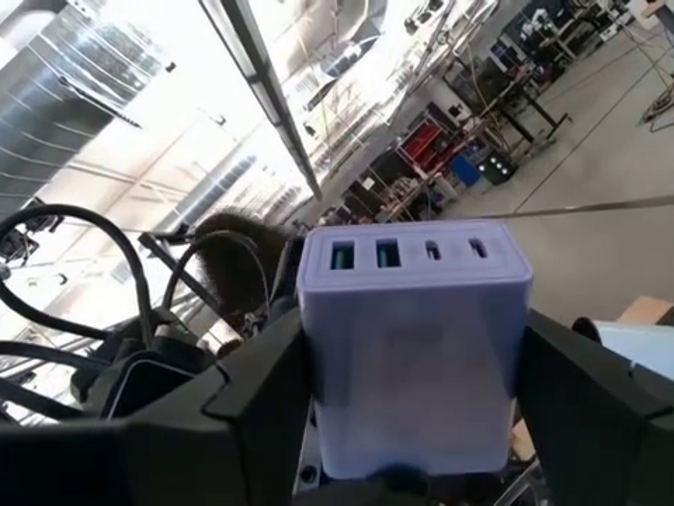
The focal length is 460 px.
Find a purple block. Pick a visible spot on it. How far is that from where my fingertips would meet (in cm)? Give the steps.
Where the fingertips would meet: pixel (417, 329), depth ≈ 10.9 cm
Purple block: pixel (413, 288), depth ≈ 8.6 cm
Forward = object depth - fingertip depth = 8.6 - 10.9 = -2.3 cm
Right of the fingertips ≈ -0.3 cm
Down from the fingertips ≈ -1.1 cm
Total distance = √(forward² + right² + down²) = √((-2.3)² + (-0.3)² + (-1.1)²) = 2.6 cm
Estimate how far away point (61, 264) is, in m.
3.602
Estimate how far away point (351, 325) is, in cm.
8.9
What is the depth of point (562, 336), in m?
0.087
